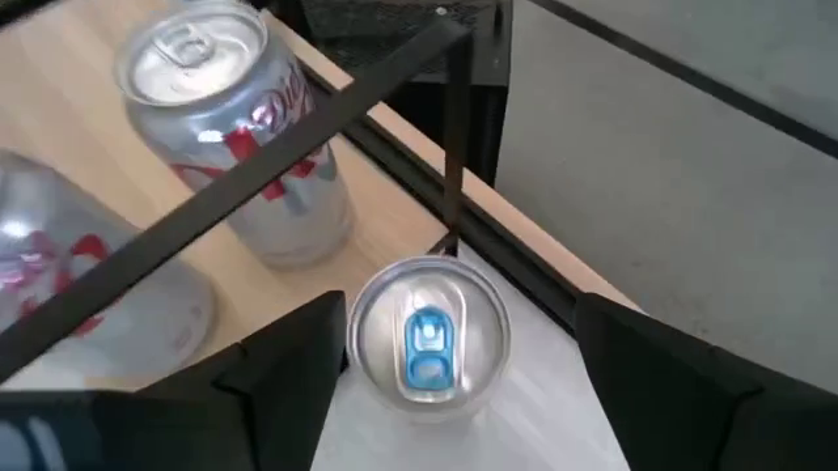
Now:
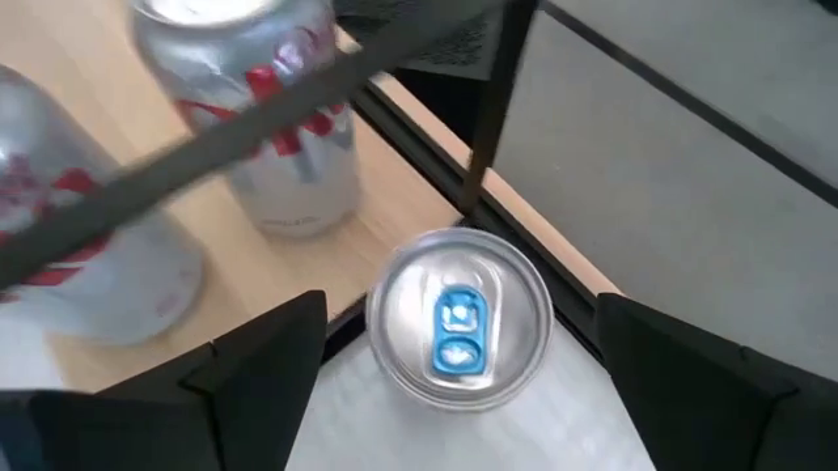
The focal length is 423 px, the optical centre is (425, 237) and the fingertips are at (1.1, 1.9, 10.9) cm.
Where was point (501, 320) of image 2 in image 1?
[466, 334]
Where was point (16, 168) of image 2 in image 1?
[36, 243]
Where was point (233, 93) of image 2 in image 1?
[219, 154]
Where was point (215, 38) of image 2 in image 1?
[198, 110]
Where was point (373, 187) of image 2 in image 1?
[363, 210]
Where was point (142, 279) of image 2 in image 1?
[158, 320]
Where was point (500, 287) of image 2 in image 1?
[465, 304]
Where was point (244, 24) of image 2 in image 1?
[222, 94]
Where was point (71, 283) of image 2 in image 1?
[96, 332]
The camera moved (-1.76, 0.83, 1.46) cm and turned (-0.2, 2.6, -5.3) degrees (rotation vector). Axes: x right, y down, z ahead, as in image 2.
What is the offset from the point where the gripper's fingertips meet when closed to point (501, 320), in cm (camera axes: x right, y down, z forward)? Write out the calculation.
In image 1: (466, 334)
Lens distortion: small
With the camera's turn undone = (466, 334) rotated by (0.2, -2.6, 5.3) degrees = (438, 335)
Parallax in x = 438 - 501 = -63 px
Pixels from centre = 438 - 425 = 13 px
Depth = (focal length × move right - pixels from centre × move ahead) / parallax = (423 × (-1.76) - 13 × 1.46) / (-63) = (-744.48 - 18.98) / (-63) = -763.46 / (-63) = 12.1 cm
Right of the camera = (x - centre x) × depth / focal length = (501 - 425) × 12.1 / 423 = 2.2 cm
Down from the camera = (y - centre y) × depth / focal length = (320 - 237) × 12.1 / 423 = 2.4 cm
From the fingertips = (right, down, depth) - fingertips = (2.2, 2.4, 12.1) - (1.1, 1.9, 10.9) = (1.1, 0.5, 1.2) cm
Between the fingers? maybe
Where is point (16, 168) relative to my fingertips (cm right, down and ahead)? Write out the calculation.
In image 1: (36, 243)
Lens distortion: small
With the camera's turn undone = (36, 243) rotated by (0.2, -2.6, 5.3) degrees = (0, 203)
Parallax in y = 203 - 168 = 35 px
Pixels from centre = 203 - 237 = -34 px
Depth = (focal length × move down - pixels from centre × move ahead) / parallax = (423 × 0.83 - (-34) × 1.46) / 35 = (351.09 - (-49.64)) / 35 = 400.73 / 35 = 11.4 cm
Right of the camera ≈ -11.2 cm
Down from the camera ≈ -1.9 cm
From the fingertips = (right, down, depth) - fingertips = (-11.2, -1.9, 11.4) - (1.1, 1.9, 10.9) = (-12.3, -3.8, 0.5) cm
Between the fingers? no
